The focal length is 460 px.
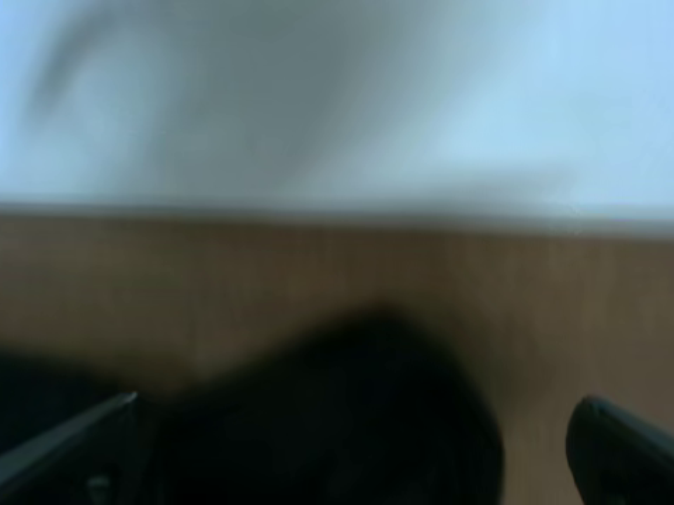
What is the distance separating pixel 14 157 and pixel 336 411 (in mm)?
216

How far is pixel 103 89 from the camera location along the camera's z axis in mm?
230

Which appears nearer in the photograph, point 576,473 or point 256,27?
point 576,473

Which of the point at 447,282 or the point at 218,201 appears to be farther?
the point at 218,201

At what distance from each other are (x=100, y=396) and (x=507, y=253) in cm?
17.4

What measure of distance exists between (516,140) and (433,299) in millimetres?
72

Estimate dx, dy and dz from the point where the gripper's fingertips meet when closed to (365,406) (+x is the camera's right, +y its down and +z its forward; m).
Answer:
(0.006, 0.021, 0.068)

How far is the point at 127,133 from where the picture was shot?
227 mm

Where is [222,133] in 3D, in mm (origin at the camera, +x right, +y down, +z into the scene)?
(-53, -55, 214)

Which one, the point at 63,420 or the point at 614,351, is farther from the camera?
the point at 63,420

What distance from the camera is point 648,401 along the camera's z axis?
0.141 m

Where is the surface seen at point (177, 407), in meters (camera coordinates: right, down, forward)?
(-0.062, 0.061, 0.181)

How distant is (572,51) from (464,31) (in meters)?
0.044

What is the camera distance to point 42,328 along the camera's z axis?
0.211 meters

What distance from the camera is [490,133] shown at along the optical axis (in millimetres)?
182

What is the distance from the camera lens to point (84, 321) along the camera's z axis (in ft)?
0.679

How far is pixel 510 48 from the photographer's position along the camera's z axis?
184 mm

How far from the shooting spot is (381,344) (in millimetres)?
169

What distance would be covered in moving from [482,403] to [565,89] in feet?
0.414

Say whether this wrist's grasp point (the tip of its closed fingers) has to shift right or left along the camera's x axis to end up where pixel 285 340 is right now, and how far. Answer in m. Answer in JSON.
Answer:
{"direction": "left", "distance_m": 0.024}

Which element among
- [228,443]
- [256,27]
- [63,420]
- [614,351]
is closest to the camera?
[614,351]

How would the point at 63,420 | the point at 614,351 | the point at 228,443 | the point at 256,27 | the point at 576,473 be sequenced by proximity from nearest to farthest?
1. the point at 576,473
2. the point at 614,351
3. the point at 228,443
4. the point at 63,420
5. the point at 256,27

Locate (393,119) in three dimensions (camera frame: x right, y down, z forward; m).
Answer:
(0.024, -0.056, 0.193)

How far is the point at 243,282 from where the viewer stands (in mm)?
194

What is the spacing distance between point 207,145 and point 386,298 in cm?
11.2

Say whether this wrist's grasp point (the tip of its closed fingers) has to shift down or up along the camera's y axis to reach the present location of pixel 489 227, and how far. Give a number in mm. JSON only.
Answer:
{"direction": "up", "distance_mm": 44}

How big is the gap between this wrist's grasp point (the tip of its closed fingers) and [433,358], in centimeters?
7.5
